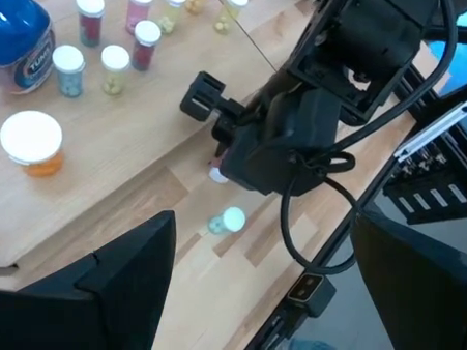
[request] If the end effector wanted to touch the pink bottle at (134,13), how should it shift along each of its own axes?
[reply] 12.5 centimeters to the left, 8.9 centimeters up, 32.1 centimeters forward
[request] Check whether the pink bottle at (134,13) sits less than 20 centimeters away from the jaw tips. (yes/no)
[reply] No
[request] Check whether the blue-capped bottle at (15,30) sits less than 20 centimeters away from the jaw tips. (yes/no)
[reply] No
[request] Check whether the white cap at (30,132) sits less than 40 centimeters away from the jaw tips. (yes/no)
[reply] Yes
